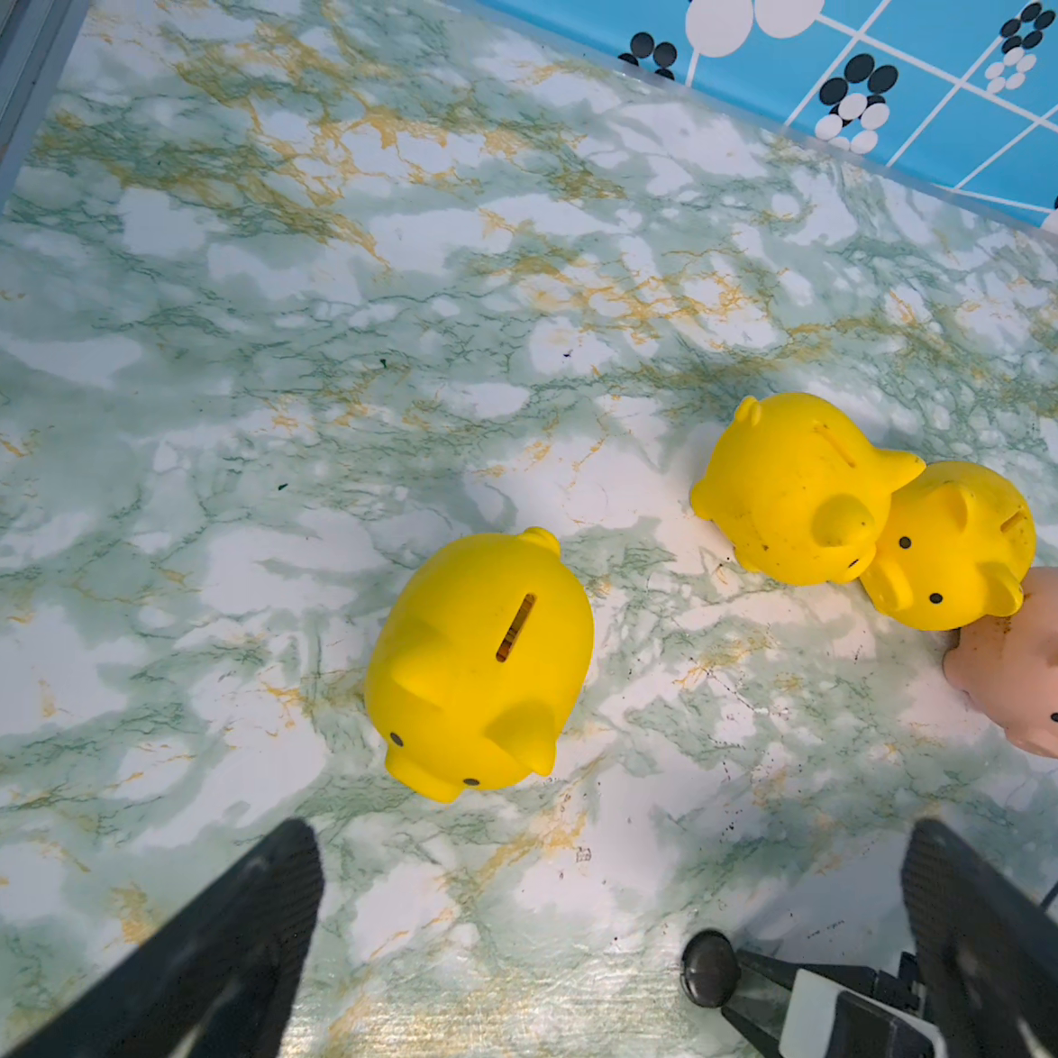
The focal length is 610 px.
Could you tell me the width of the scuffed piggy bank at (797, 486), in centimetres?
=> 10.1 cm
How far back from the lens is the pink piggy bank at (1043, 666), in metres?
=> 0.380 m
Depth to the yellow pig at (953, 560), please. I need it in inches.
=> 14.4 in
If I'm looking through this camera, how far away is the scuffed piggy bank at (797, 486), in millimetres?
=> 339 mm
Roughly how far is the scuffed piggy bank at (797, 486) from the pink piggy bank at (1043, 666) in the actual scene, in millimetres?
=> 201 mm
